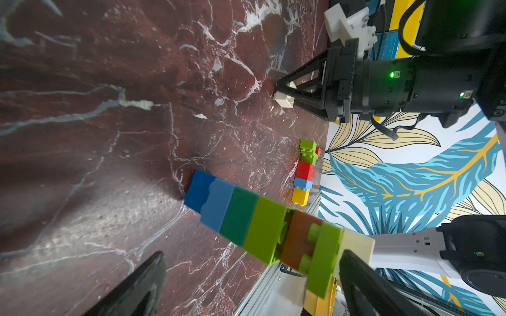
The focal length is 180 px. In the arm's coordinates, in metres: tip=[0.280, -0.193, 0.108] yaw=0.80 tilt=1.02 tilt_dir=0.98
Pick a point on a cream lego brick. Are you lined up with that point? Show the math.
Cream lego brick: pixel (285, 100)
Going straight down, the gripper lands at: (154, 205)
Gap right in the picture ≈ 0.210 m
Gap up in the picture ≈ 0.070 m
Picture right, in the arm's axes = (cos(yaw), sin(yaw)) = (cos(0.80), sin(0.80)) = (0.697, 0.717)
Picture up, in the arm's axes = (-sin(yaw), cos(yaw)) = (-0.717, 0.697)
Move = gap right × picture right + gap up × picture up = 0.210 × (0.697, 0.717) + 0.070 × (-0.717, 0.697) = (0.096, 0.199) m
New position = tip + move = (0.280, -0.193) + (0.096, 0.199) = (0.376, 0.006) m
Distance to move = √(0.096² + 0.199²) = 0.221 m
Lined up (within 0.02 m)? 0.221 ≥ 0.02, so no
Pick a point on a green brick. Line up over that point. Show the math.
Green brick: pixel (241, 205)
Going straight down, the gripper lands at: (154, 205)
Gap right in the picture ≈ 0.018 m
Gap up in the picture ≈ 0.015 m
Picture right, in the arm's axes = (cos(yaw), sin(yaw)) = (cos(0.80), sin(0.80)) = (0.697, 0.717)
Picture up, in the arm's axes = (-sin(yaw), cos(yaw)) = (-0.717, 0.697)
Move = gap right × picture right + gap up × picture up = 0.018 × (0.697, 0.717) + 0.015 × (-0.717, 0.697) = (0.002, 0.023) m
New position = tip + move = (0.280, -0.193) + (0.002, 0.023) = (0.282, -0.170) m
Distance to move = √(0.002² + 0.023²) = 0.023 m
Lined up to begin with (within 0.02 m)? 0.023 ≥ 0.02, so no
